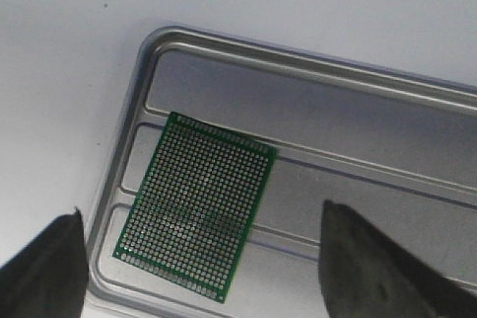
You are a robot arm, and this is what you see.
Check whether the bare grey metal tray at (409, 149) sits less than 10 centimeters away from the jaw tips. (yes/no)
Answer: no
Tell me the gap between the fingertips and the green perforated circuit board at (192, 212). I need it in cm. Leave out the unit.
Answer: 13.2
